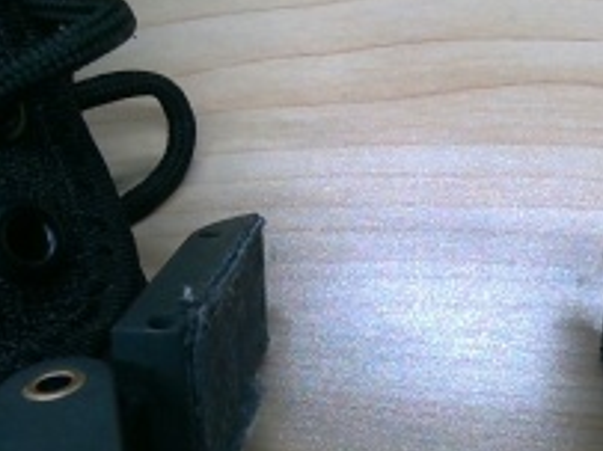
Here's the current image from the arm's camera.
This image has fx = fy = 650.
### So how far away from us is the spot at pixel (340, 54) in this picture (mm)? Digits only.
147

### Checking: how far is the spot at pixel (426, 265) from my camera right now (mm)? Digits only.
119

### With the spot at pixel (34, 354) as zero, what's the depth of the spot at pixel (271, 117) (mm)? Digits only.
58

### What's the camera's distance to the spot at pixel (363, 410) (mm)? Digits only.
107

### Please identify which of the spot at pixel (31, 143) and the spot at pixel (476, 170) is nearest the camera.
spot at pixel (31, 143)

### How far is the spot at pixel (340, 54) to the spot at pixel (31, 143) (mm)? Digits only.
70

